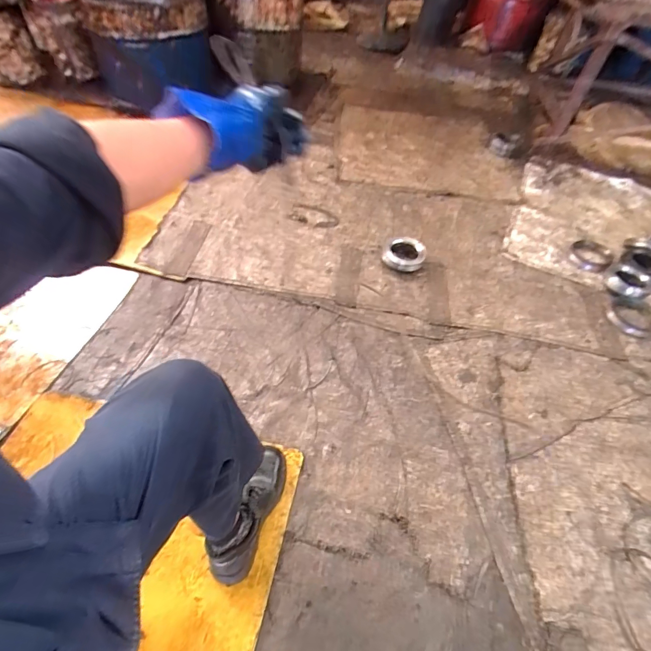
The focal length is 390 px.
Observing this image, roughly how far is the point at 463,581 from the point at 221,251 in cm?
115.3

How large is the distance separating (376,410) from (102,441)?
2.287 ft

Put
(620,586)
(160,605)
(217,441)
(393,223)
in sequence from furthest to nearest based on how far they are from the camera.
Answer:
(393,223), (620,586), (160,605), (217,441)

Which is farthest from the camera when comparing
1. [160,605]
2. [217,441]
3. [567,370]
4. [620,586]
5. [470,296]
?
[470,296]

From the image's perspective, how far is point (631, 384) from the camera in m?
1.134

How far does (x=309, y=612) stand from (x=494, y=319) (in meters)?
0.956

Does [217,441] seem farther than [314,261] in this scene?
No

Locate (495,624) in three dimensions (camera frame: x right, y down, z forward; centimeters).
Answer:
(32.9, 58.1, 75.6)

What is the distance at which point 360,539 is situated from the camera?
0.831 m

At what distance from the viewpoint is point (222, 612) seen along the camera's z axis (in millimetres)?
733

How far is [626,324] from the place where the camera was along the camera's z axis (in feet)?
4.162

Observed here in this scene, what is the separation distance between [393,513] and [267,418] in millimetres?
365

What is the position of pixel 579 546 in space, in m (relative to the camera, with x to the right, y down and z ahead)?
(0.560, 0.486, 0.859)

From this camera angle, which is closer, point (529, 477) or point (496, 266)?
point (529, 477)

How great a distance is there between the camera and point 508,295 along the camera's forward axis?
4.376 ft

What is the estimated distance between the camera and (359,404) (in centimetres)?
102.6

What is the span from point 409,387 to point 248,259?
692 mm

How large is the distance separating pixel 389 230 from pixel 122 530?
1.326m

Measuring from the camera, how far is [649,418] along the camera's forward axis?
42.13 inches

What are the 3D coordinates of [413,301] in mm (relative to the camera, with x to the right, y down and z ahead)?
(290, -79, 1277)

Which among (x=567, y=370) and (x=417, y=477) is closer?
(x=417, y=477)

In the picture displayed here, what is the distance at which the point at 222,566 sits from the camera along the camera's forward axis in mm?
713

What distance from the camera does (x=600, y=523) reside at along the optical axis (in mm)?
887
